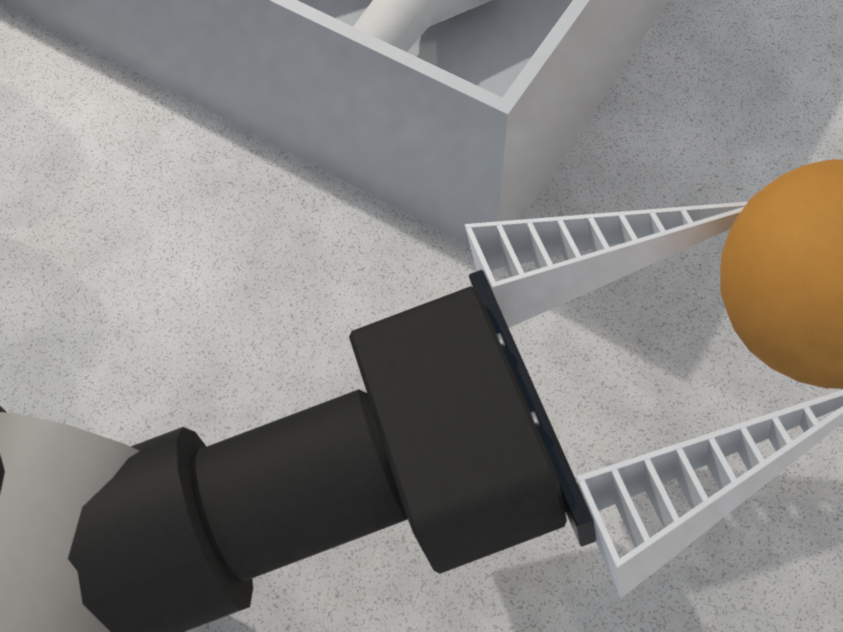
(1) Which of the spot at pixel (133, 591) and the spot at pixel (475, 183) is the camera farther from?
Solution: spot at pixel (475, 183)
(2) Which of the spot at pixel (218, 469) and the spot at pixel (389, 171) is the camera farther from?
Solution: spot at pixel (389, 171)
(3) Tell me the distance from the camera to the spot at pixel (495, 84). I need it in meters. No need to be exact. Number only.
Solution: 0.57
(4) Need depth of the spot at pixel (324, 208) from the camera. I need it in meters. No need to be exact. Number only.
Solution: 0.54
